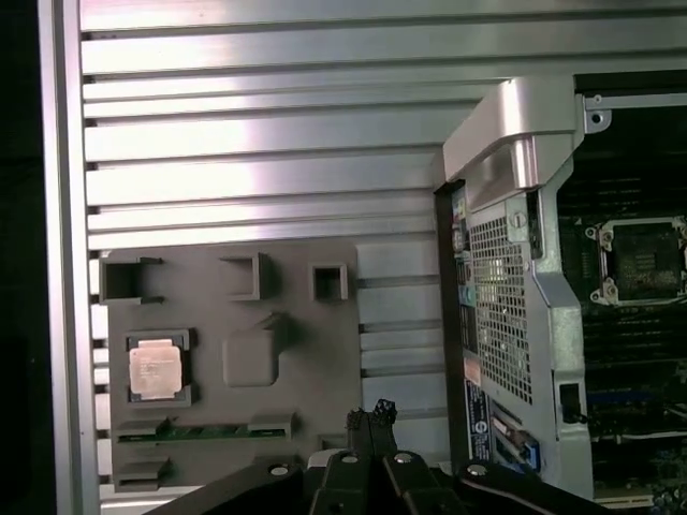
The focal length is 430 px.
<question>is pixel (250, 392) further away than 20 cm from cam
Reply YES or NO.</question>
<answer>YES.</answer>
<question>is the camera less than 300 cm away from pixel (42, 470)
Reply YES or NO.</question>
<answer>YES.</answer>
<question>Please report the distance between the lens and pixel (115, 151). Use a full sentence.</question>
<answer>In this image, the depth of pixel (115, 151) is roughly 38.1 cm.</answer>
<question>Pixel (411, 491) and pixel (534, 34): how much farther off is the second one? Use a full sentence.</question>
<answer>How much farther pixel (534, 34) is than pixel (411, 491) from the camera: 29.4 cm.</answer>
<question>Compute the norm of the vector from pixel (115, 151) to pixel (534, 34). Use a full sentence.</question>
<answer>A straight line from pixel (115, 151) to pixel (534, 34) would be 39.8 cm long.</answer>
